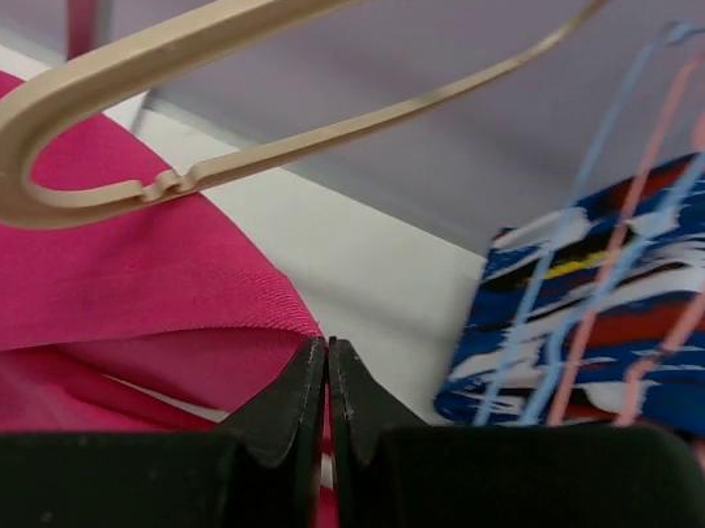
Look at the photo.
Operator: Given the spot at pixel (337, 386) and the spot at pixel (372, 103), return the one farther from the camera.
Robot: The spot at pixel (372, 103)
Operator: Given the spot at pixel (16, 297) and the spot at pixel (355, 252), return the one farther from the camera.
Robot: The spot at pixel (355, 252)
Operator: Given the spot at pixel (205, 481) and the spot at pixel (589, 247), return the one farther from the camera.
Robot: The spot at pixel (589, 247)
Operator: Work out how far the spot at pixel (409, 4) is from the camera's viewpoint. In inches, please.
Robot: 17.4 in
